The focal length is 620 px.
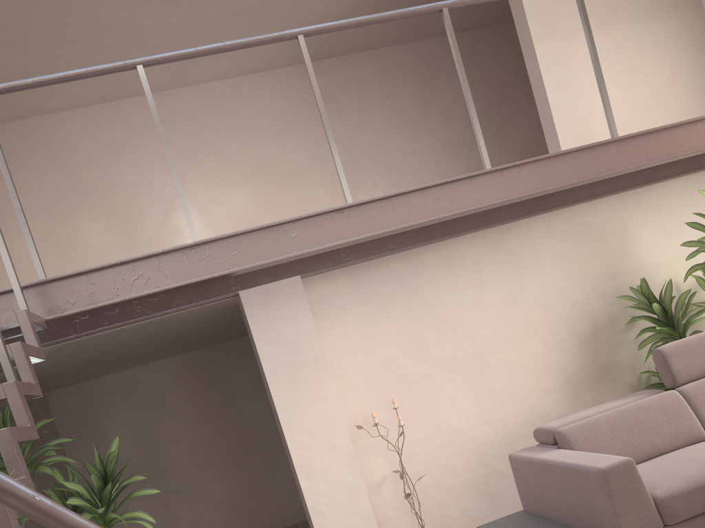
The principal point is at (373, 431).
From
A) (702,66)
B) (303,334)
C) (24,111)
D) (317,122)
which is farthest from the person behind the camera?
(317,122)

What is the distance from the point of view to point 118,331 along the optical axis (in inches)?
157

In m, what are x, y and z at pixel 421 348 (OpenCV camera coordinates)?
(0.33, -0.57, 4.33)

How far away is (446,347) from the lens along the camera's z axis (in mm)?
4370

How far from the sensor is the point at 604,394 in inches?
183

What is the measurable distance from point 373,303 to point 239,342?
2563mm

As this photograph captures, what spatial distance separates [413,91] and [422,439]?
383cm

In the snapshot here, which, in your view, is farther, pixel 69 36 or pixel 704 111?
pixel 704 111

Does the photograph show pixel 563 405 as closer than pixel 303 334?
No

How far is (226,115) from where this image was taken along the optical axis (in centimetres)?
575

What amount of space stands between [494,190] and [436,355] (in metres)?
1.15

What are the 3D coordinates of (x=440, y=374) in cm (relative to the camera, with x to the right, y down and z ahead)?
(47, -39, 437)

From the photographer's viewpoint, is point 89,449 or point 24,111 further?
point 89,449

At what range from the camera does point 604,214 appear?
4.60m

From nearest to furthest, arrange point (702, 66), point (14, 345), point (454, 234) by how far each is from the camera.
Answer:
point (14, 345)
point (454, 234)
point (702, 66)

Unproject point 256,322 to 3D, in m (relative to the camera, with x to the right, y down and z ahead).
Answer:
(-0.73, -0.68, 3.91)

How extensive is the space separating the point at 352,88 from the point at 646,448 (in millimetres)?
4564

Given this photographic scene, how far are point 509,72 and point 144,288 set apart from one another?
4.94 m

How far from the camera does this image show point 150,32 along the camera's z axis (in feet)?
15.6

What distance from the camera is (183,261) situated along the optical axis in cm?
330

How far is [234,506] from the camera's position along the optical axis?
6451 millimetres

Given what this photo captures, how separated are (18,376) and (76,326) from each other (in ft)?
3.57

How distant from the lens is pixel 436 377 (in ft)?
14.3
